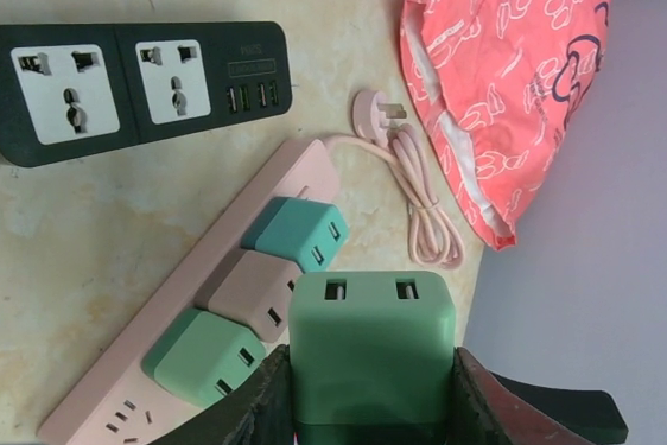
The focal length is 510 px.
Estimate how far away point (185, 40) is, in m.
0.233
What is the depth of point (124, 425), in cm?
25.0
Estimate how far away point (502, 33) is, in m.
0.504
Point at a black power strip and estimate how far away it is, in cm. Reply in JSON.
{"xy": [80, 89], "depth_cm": 20.0}
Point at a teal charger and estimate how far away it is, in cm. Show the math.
Pixel: (296, 231)
Edges: (259, 214), (339, 247)
Span in pixels = √((339 - 259)² + (247 - 214)²) = 87 px
Physical span ≈ 5.0 cm
Distance = focal length · physical span / span in pixels = 510 · 5.0 / 87 = 29.3 cm
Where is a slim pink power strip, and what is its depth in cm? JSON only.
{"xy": [118, 412], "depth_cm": 24.6}
